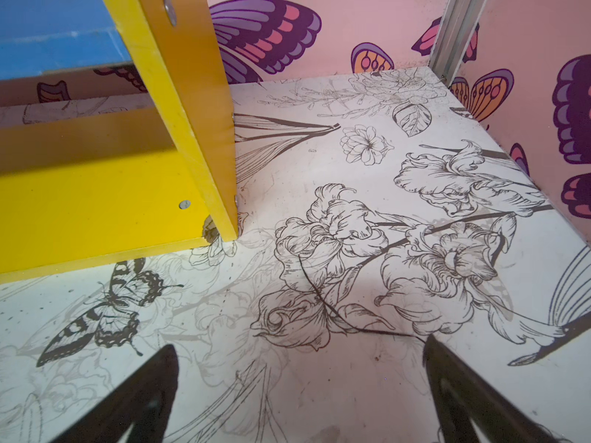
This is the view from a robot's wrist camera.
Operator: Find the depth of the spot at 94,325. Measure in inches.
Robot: 7.0 inches
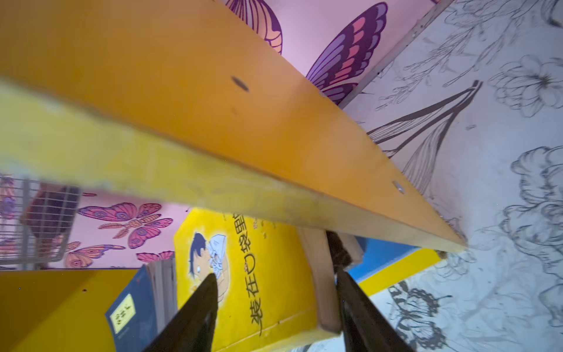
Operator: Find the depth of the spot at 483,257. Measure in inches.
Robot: 7.7 inches
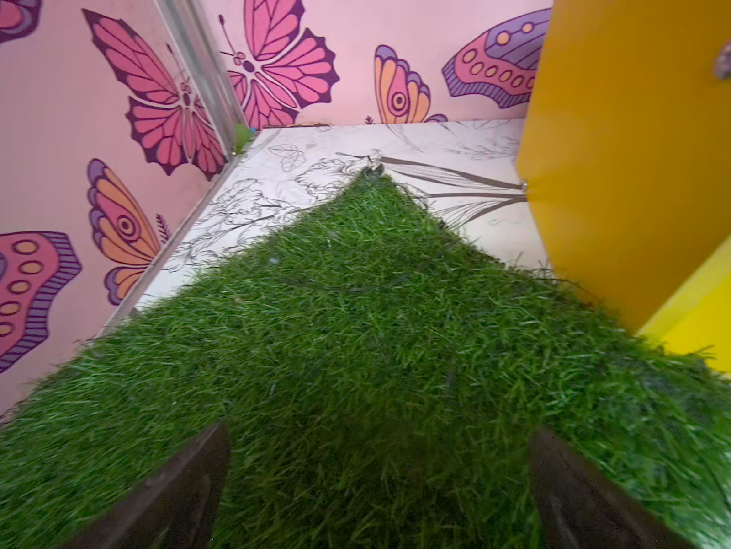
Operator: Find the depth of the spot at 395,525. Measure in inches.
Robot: 4.8 inches
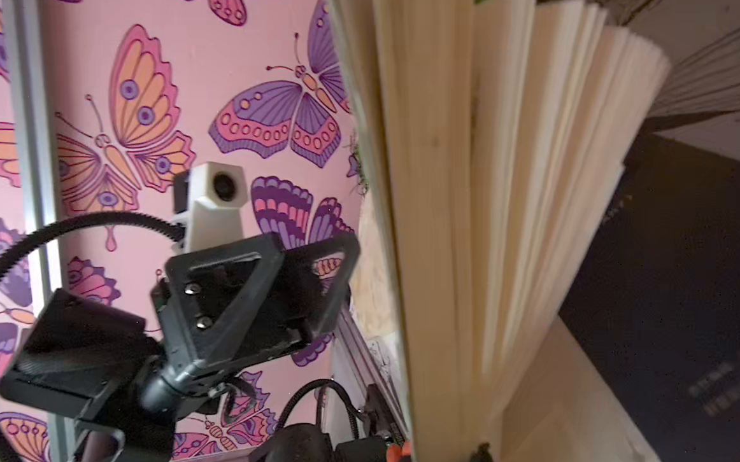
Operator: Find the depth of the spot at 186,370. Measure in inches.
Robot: 10.5 inches
